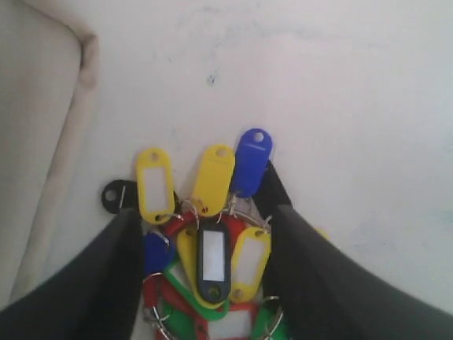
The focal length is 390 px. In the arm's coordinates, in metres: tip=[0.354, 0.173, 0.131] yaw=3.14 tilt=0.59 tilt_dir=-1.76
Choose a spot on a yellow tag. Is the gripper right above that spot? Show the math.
Yellow tag: pixel (252, 247)
Going straight down, the gripper lands at: (174, 231)
Offset right in the picture ≈ 0.047 m
Offset up in the picture ≈ -0.009 m
Picture right, in the arm's axes = (cos(yaw), sin(yaw)) = (cos(3.14), sin(3.14)) = (-1.000, 0.002)
Picture up, in the arm's axes = (-sin(yaw), cos(yaw)) = (-0.002, -1.000)
Move = offset right × picture right + offset up × picture up = 0.047 × (-1.000, 0.002) + (-0.009) × (-0.002, -1.000) = (-0.047, 0.009) m
New position = tip + move = (0.354, 0.173) + (-0.047, 0.009) = (0.307, 0.182) m
Distance to move = √((-0.047)² + 0.009²) = 0.048 m
Lined up (within 0.02 m)? 0.048 ≥ 0.02, so no
